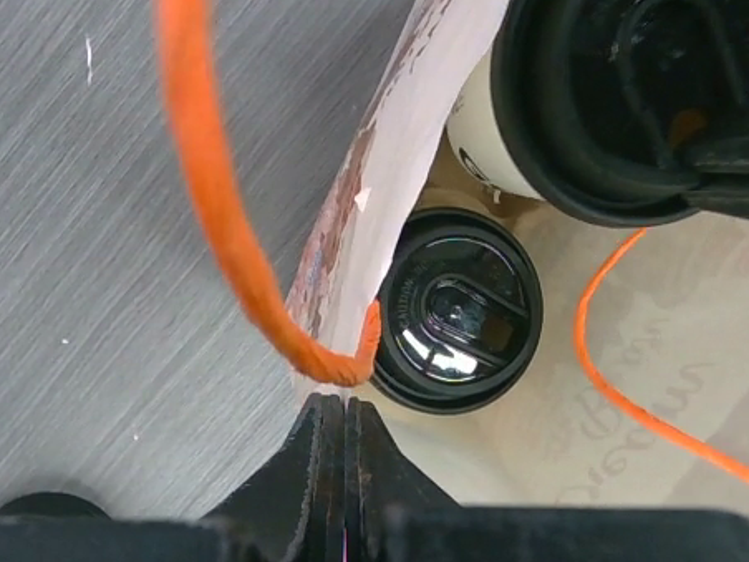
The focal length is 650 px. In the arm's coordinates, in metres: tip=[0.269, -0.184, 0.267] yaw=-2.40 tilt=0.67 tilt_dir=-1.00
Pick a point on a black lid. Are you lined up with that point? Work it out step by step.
Black lid: at (459, 290)
Where the gripper would land, going straight down: (291, 267)
Error right in the picture ≈ 0.064 m
Error up in the picture ≈ 0.006 m, after correcting for the viewing angle (in raw pixels, the point is below the landing spot)
Picture right, in the arm's axes = (cos(yaw), sin(yaw)) = (cos(-2.40), sin(-2.40)) = (-0.737, -0.675)
Picture up, in the arm's axes = (-sin(yaw), cos(yaw)) = (0.675, -0.737)
Move = error right × picture right + error up × picture up = 0.064 × (-0.737, -0.675) + 0.006 × (0.675, -0.737) = (-0.043, -0.048) m
New position = tip + move = (0.269, -0.184) + (-0.043, -0.048) = (0.226, -0.232) m
Distance to move = √((-0.043)² + (-0.048)²) = 0.064 m
Lined up (within 0.02 m)? 0.064 ≥ 0.02, so no
